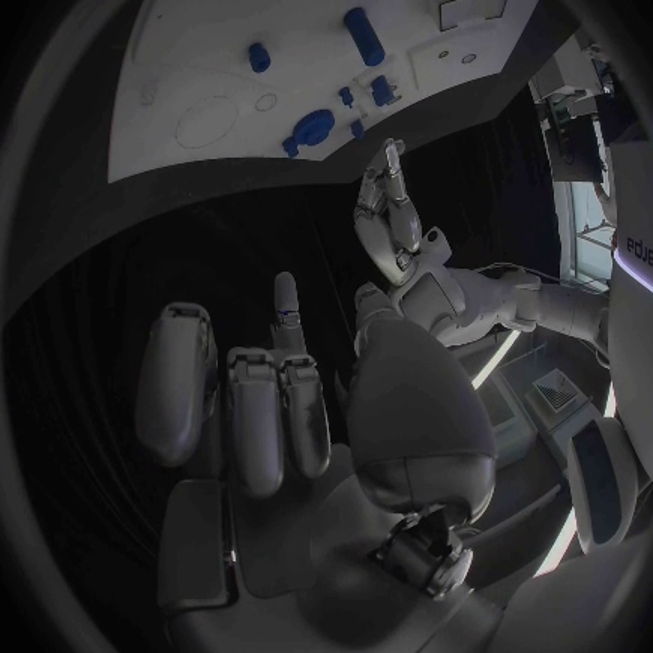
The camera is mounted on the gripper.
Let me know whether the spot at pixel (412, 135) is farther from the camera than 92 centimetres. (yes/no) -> no
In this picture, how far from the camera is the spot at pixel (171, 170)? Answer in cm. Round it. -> About 16 centimetres from the camera.
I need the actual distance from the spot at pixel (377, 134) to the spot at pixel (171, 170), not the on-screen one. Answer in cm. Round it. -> Just about 40 centimetres.
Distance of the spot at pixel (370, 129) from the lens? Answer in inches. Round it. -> Estimated at 13 inches.
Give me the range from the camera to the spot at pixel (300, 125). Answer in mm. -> Maybe 212 millimetres.
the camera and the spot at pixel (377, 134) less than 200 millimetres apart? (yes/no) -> no
